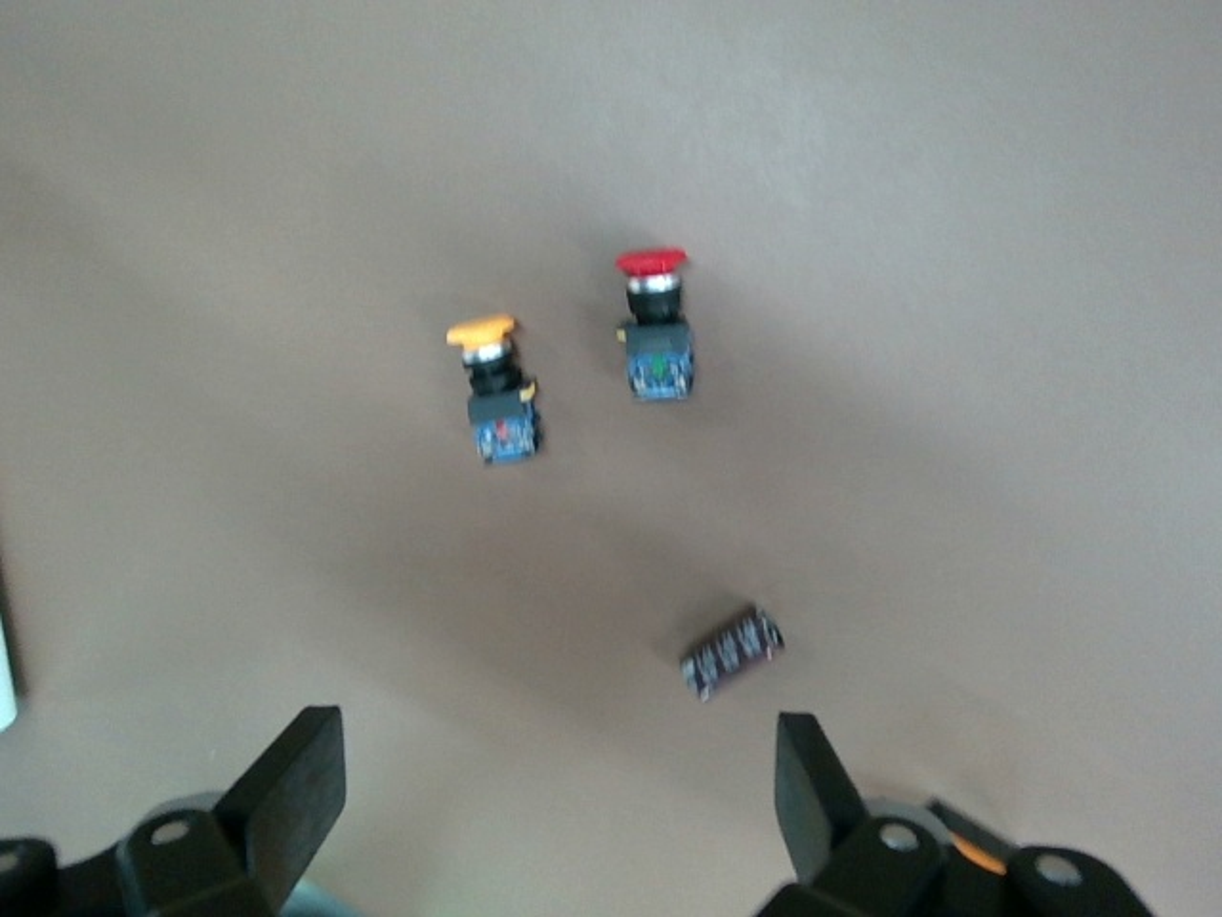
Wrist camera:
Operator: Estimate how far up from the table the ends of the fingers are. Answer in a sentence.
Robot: I'd estimate 28.8 cm.
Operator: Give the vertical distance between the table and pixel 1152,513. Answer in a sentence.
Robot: It's 0.0 cm up.
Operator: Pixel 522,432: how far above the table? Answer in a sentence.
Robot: Its height is 2.6 cm.
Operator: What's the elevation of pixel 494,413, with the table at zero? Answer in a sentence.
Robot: It's 2.8 cm up.
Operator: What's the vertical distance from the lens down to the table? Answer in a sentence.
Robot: The camera is at 42.3 cm.
